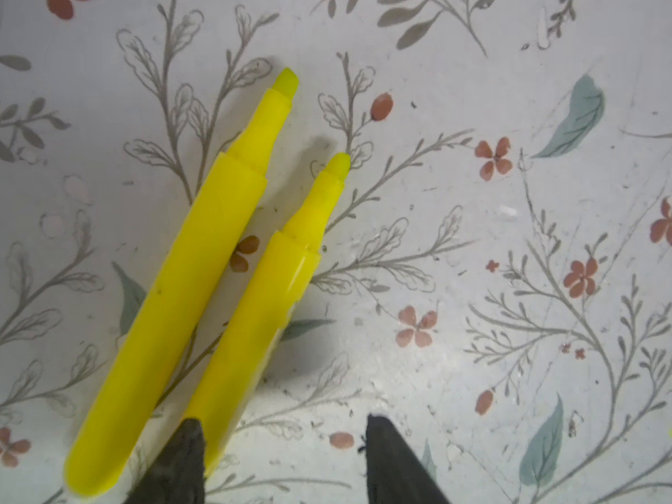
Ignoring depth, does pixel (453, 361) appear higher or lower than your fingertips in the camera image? higher
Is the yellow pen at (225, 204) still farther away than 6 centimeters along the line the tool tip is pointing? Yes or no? no
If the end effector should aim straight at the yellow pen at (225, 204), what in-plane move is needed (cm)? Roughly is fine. left 2 centimeters, up 5 centimeters
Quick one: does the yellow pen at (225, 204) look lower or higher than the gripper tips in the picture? higher
